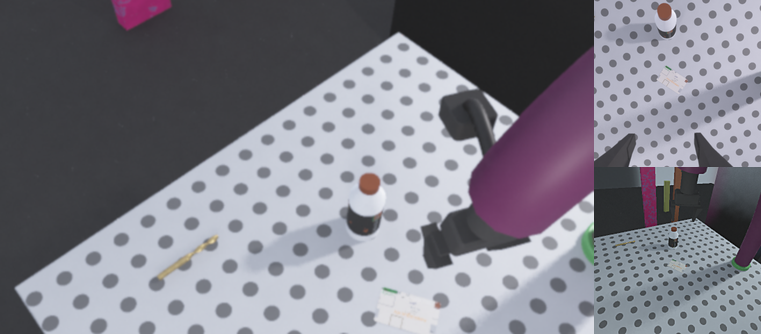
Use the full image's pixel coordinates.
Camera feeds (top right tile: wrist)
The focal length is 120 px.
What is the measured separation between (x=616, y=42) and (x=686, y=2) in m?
0.246

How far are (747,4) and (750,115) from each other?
34.6cm

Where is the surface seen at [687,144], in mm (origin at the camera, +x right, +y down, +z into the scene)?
(31, 202, 408)

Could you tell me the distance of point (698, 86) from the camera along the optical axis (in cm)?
39.3

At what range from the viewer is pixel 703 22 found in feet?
1.238

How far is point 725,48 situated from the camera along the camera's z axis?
386 mm

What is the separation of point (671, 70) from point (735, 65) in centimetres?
20.0

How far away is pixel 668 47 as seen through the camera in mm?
380

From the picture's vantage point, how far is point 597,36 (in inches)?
14.59

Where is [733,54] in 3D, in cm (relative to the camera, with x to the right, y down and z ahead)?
(17.4, -9.1, 38.8)

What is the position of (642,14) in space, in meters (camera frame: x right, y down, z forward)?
(-0.106, -0.210, 0.369)

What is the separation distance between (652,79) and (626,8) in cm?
22.6

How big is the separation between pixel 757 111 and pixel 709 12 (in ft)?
1.135

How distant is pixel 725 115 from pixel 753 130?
105 millimetres

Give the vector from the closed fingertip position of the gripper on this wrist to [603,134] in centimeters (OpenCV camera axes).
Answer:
(-22.9, 11.2, 27.0)

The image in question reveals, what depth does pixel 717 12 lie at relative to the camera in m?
0.376

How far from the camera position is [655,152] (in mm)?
407

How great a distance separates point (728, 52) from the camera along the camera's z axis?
387 mm

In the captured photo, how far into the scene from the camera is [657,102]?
393 millimetres
